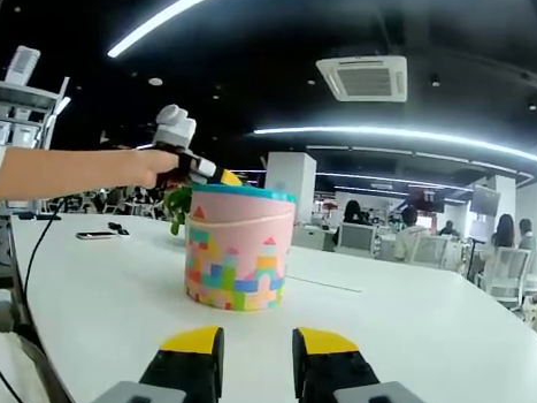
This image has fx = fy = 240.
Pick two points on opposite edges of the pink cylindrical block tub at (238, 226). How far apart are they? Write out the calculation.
Real size: about 17.5 cm
Edges: (186, 242), (286, 254)
Apparent size = sqrt((286 - 186)^2 + (254 - 242)^2) = 101 px
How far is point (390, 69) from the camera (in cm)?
177.5
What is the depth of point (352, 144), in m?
4.78
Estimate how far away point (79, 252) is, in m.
0.57
